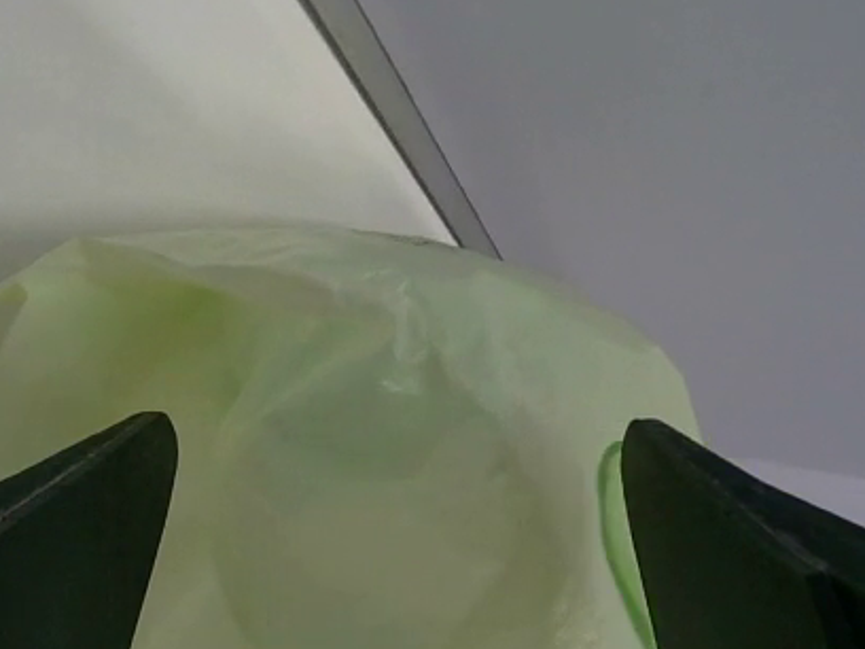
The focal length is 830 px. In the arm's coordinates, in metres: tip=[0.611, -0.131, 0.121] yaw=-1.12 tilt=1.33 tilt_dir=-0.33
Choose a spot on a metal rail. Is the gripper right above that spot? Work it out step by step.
Metal rail: at (333, 15)
Where the gripper would land: (397, 429)
Gap right in the image ≈ 0.127 m, after correcting for the viewing angle (in raw pixels, the point is left of the landing spot)
Gap up in the image ≈ 0.109 m
Image right, in the arm's axes = (cos(yaw), sin(yaw)) = (cos(-1.12), sin(-1.12)) = (0.436, -0.900)
Image up, in the arm's axes = (-sin(yaw), cos(yaw)) = (0.900, 0.436)
Move = gap right × image right + gap up × image up = 0.127 × (0.436, -0.900) + 0.109 × (0.900, 0.436) = (0.153, -0.067) m
New position = tip + move = (0.611, -0.131) + (0.153, -0.067) = (0.764, -0.198) m
Length of the move = √(0.153² + (-0.067)²) = 0.167 m
Lined up (within 0.02 m)? 0.167 ≥ 0.02, so no
